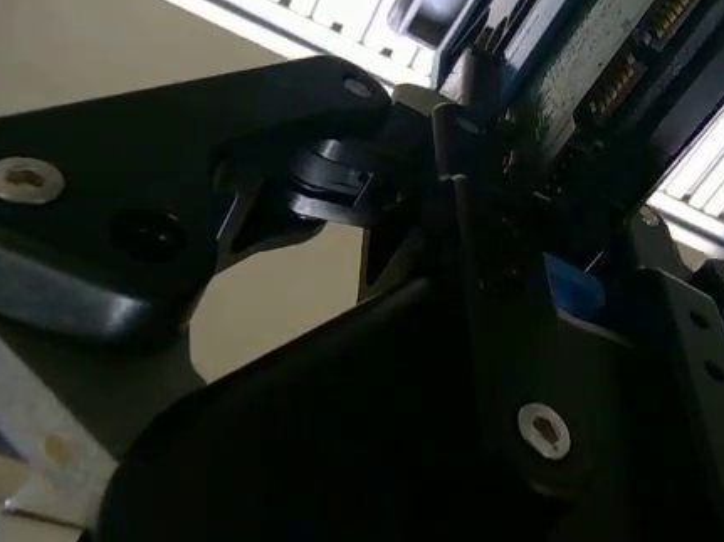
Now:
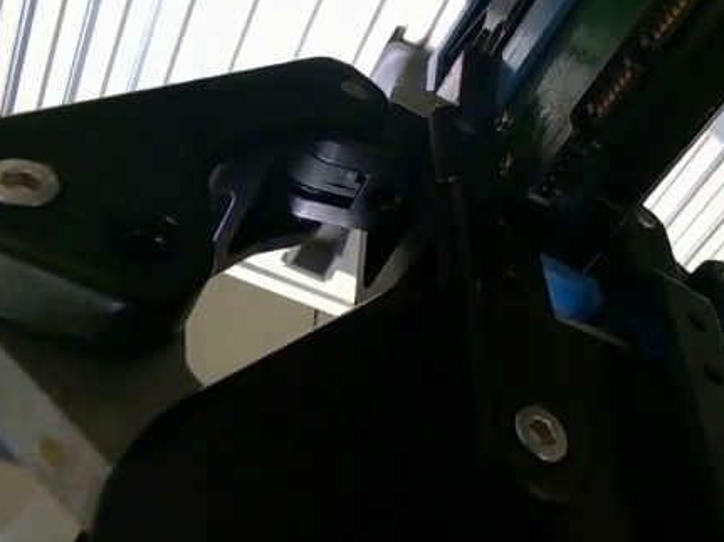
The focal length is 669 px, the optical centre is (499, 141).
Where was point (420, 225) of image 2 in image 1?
on the gripper
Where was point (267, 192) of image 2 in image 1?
on the gripper
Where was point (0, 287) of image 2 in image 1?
on the gripper
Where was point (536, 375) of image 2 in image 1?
on the gripper
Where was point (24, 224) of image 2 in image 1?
on the gripper
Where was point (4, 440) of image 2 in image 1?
on the gripper
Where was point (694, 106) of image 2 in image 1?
moved
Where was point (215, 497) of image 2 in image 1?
on the gripper
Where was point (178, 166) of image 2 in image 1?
on the gripper
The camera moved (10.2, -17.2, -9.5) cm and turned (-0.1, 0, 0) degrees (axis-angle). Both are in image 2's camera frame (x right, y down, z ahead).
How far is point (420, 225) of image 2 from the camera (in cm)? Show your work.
In image 1: it moves with the camera, so can't triangulate
Depth ≈ 10.4 cm
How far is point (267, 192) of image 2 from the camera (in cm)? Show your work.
In image 1: it moves with the camera, so can't triangulate
Depth ≈ 10.2 cm
